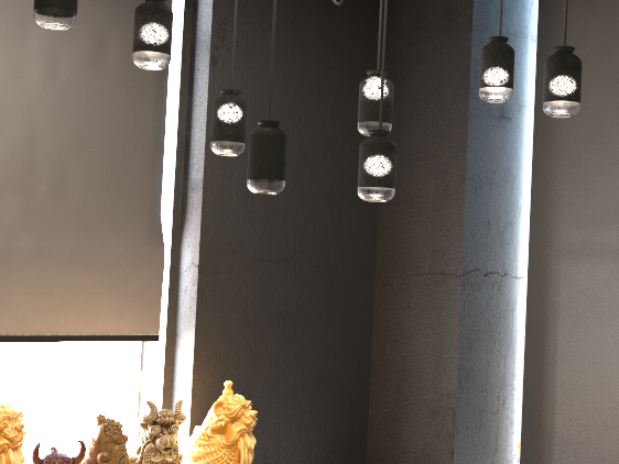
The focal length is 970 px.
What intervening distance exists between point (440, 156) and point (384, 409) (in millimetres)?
1396

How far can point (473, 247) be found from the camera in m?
4.89

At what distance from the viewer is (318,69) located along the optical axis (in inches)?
204

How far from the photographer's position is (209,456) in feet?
14.2

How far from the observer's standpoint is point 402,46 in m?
5.33

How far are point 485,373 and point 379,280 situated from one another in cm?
80

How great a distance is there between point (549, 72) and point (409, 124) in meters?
2.00

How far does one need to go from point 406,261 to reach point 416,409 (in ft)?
2.54

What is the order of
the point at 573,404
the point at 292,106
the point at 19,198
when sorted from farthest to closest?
1. the point at 292,106
2. the point at 573,404
3. the point at 19,198

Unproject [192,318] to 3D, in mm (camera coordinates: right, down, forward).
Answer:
(-580, 426, 4805)

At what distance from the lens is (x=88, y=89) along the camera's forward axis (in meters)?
4.68

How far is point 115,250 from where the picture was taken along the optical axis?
15.6 feet

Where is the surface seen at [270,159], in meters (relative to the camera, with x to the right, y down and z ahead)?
(-0.12, -0.22, 3.03)

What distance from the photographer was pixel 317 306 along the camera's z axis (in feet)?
17.0

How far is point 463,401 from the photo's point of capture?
16.0ft

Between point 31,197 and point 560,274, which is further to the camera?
point 560,274

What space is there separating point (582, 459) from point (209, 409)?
181 cm

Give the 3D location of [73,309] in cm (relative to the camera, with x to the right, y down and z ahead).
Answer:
(-113, 37, 465)

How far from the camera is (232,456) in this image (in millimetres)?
4368

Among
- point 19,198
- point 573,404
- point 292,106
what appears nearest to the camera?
point 19,198

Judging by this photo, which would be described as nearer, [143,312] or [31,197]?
[31,197]

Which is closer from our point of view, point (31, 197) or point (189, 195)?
point (31, 197)

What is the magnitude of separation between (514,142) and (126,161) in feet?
6.53
